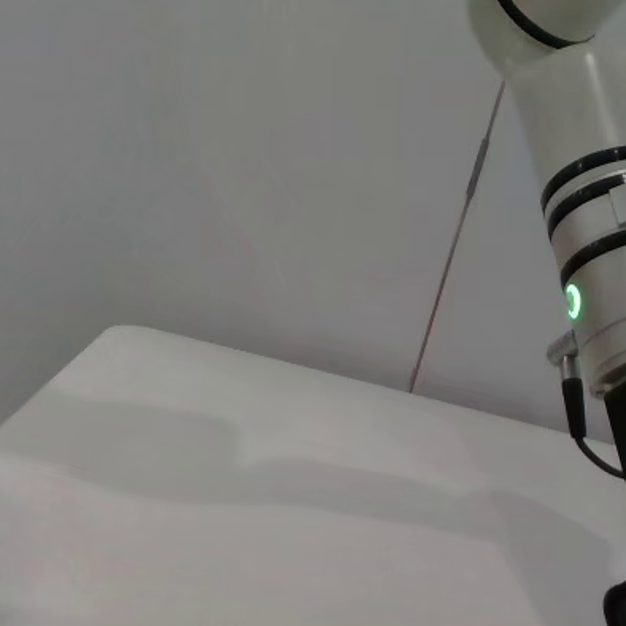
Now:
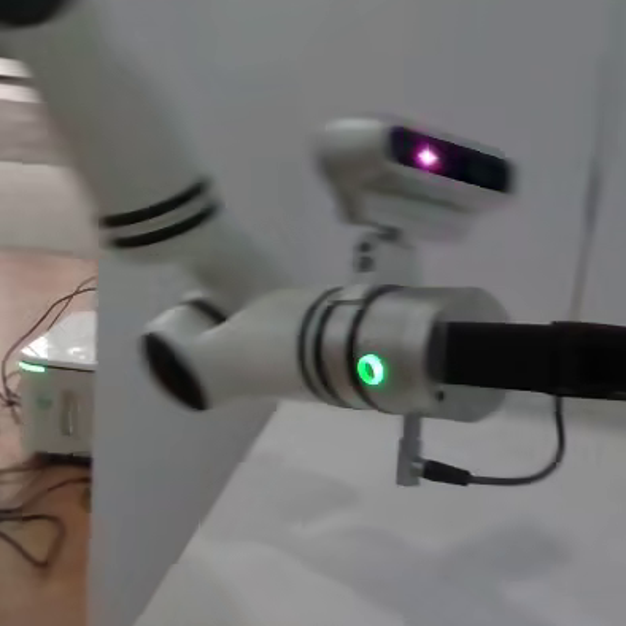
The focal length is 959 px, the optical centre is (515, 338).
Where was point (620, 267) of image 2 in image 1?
[494, 246]
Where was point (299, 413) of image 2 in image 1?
[119, 351]
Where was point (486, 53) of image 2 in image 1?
out of view
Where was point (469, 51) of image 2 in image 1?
out of view
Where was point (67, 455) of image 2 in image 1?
out of view
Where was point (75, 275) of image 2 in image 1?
out of view
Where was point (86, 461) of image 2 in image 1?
out of view
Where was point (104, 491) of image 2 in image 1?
out of view
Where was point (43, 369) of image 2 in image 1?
out of view
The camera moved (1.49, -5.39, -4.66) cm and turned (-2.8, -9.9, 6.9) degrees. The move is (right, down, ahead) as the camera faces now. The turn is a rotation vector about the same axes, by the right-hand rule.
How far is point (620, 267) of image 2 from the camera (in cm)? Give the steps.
Match in image 1: (494, 246)
Lens distortion: small
Without the rotation = (494, 246) rotated by (2.8, 9.9, -6.9) degrees = (647, 190)
Parallax in y = 190 - 267 = -77 px
Pixels from centre = 190 - 338 = -148 px
Depth = (focal length * move down - pixels from centre * move ahead) / parallax = (959 * (-5.39) - (-148) * (-4.66)) / (-77) = (-5169.01 - 689.68) / (-77) = -5858.69 / (-77) = 76.1 cm
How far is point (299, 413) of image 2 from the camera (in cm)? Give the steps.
Match in image 1: (119, 351)
Lens distortion: small
Without the rotation = (119, 351) rotated by (2.8, 9.9, -6.9) degrees = (303, 340)
Parallax in y = 340 - 413 = -73 px
Pixels from centre = 340 - 338 = 2 px
Depth = (focal length * move down - pixels from centre * move ahead) / parallax = (959 * (-5.39) - 2 * (-4.66)) / (-73) = (-5169.01 - (-9.32)) / (-73) = -5159.69 / (-73) = 70.7 cm
